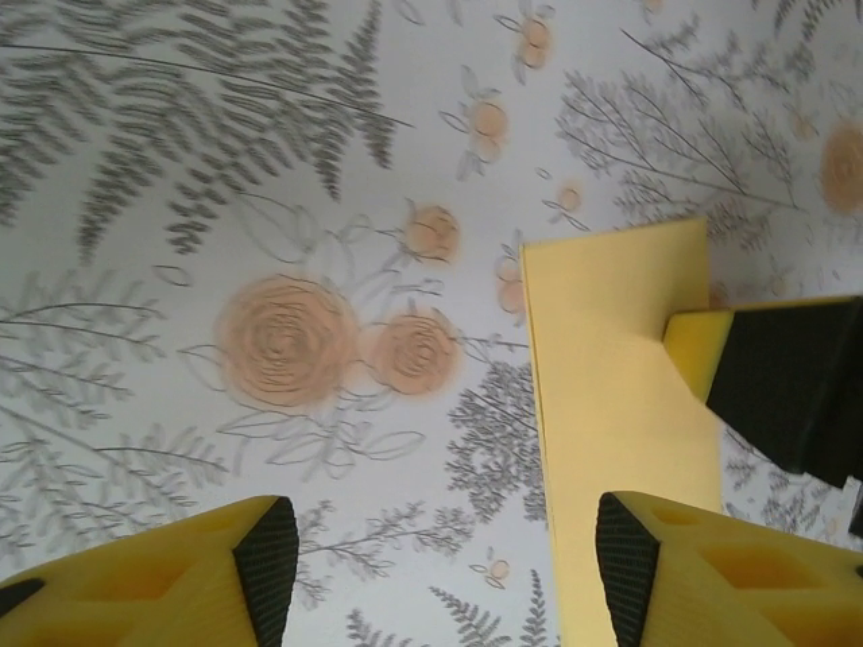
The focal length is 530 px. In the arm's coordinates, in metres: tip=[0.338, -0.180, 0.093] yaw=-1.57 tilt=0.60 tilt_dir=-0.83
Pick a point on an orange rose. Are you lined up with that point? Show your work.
Orange rose: at (286, 333)
Going straight down, the gripper lands at: (331, 421)
Offset right in the picture ≈ -0.013 m
Offset up in the picture ≈ 0.028 m
Picture right, in the arm's axes = (cos(yaw), sin(yaw)) = (cos(-1.57), sin(-1.57)) = (0.001, -1.000)
Picture up, in the arm's axes = (-sin(yaw), cos(yaw)) = (1.000, 0.001)
Move = offset right * picture right + offset up * picture up = -0.013 * (0.001, -1.000) + 0.028 * (1.000, 0.001) = (0.028, 0.013) m
Goal = tip + move = (0.338, -0.180) + (0.028, 0.013) = (0.366, -0.167) m
Distance to move = sqrt(0.028^2 + 0.013^2) = 0.031 m
Lined up (within 0.02 m)? 0.031 >= 0.02, so no
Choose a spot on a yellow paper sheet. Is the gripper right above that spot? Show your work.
Yellow paper sheet: at (625, 425)
Going straight down, the gripper lands at: (331, 421)
Offset right in the picture ≈ 0.122 m
Offset up in the picture ≈ -0.016 m
Picture right, in the arm's axes = (cos(yaw), sin(yaw)) = (cos(-1.57), sin(-1.57)) = (0.001, -1.000)
Picture up, in the arm's axes = (-sin(yaw), cos(yaw)) = (1.000, 0.001)
Move = offset right * picture right + offset up * picture up = 0.122 * (0.001, -1.000) + (-0.016) * (1.000, 0.001) = (-0.016, -0.122) m
Goal = tip + move = (0.338, -0.180) + (-0.016, -0.122) = (0.322, -0.302) m
Distance to move = sqrt((-0.016)^2 + (-0.122)^2) = 0.123 m
Lined up (within 0.02 m)? 0.123 >= 0.02, so no
